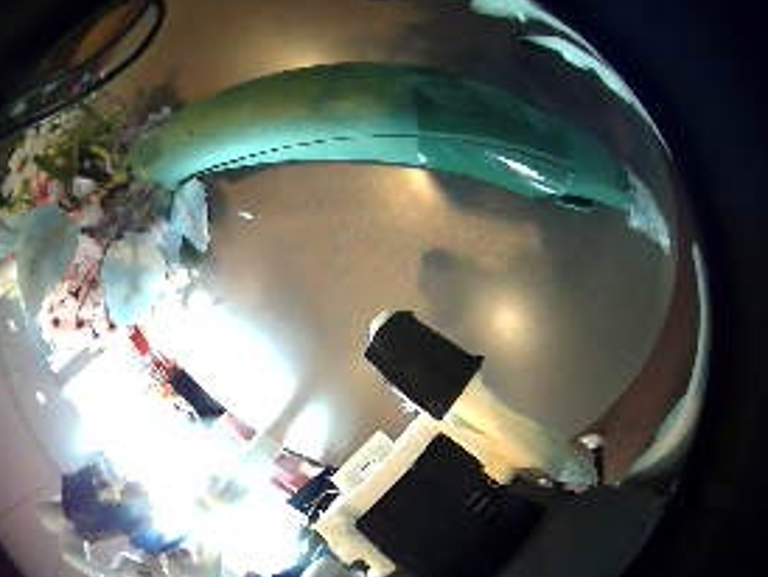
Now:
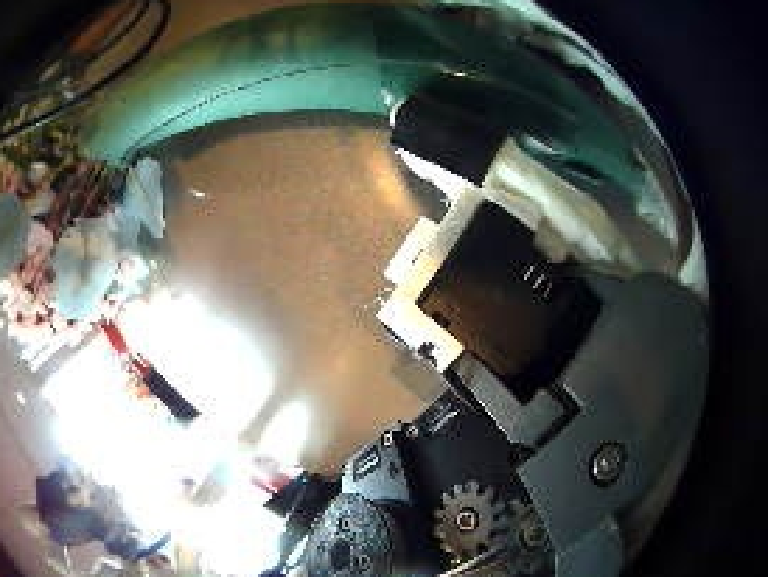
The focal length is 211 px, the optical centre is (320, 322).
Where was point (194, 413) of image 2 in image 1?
[219, 412]
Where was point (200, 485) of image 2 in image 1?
[225, 483]
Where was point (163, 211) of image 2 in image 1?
[209, 227]
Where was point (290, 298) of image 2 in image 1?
[330, 306]
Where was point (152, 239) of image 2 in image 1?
[196, 251]
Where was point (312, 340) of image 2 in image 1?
[348, 343]
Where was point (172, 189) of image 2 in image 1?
[218, 208]
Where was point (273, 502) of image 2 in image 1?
[294, 500]
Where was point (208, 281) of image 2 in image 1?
[252, 290]
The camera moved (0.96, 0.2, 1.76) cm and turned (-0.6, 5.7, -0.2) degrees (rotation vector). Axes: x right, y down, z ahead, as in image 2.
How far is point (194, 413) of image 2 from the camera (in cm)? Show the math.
Match in image 1: (219, 412)
Lens distortion: too large to triangulate
Estimated depth ≈ 98.8 cm
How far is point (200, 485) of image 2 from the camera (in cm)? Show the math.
Match in image 1: (225, 483)
Lens distortion: too large to triangulate
Estimated depth ≈ 40.3 cm
